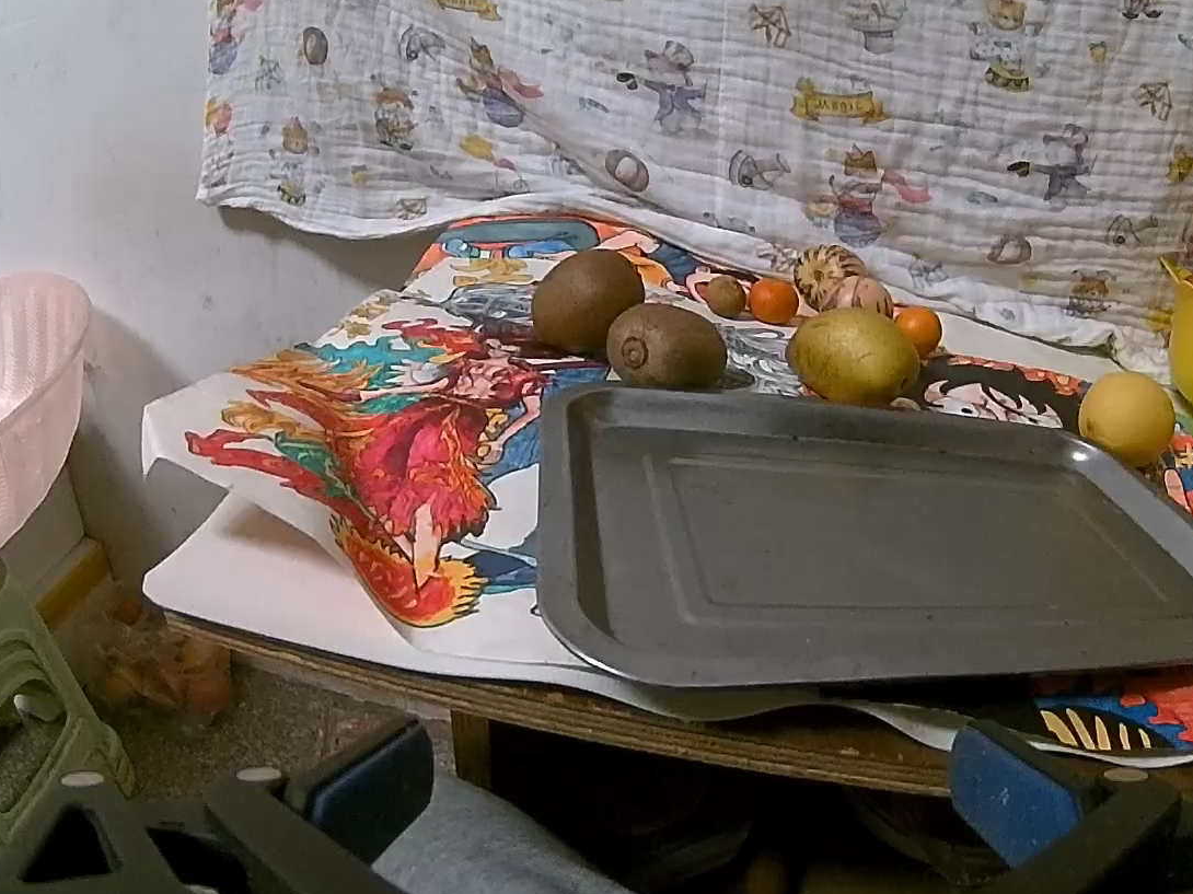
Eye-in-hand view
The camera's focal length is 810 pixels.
The kiwi at x=662, y=345 has a width of 59mm.
As far as I can tell, the metal tray at x=717, y=537 is 300mm from the camera.
From the lens, the kiwi at x=662, y=345 is about 382mm away.
